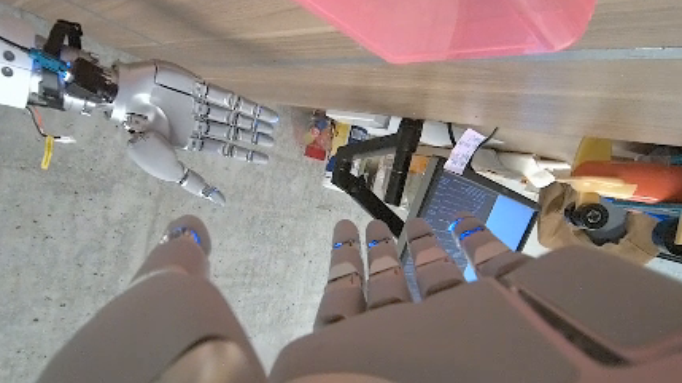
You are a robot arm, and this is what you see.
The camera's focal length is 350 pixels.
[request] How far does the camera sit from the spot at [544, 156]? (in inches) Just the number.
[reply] 37.8
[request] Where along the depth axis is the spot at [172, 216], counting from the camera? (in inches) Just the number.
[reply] 36.7
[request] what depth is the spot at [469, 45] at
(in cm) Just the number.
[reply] 20.3
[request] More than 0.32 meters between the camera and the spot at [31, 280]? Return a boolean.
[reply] true
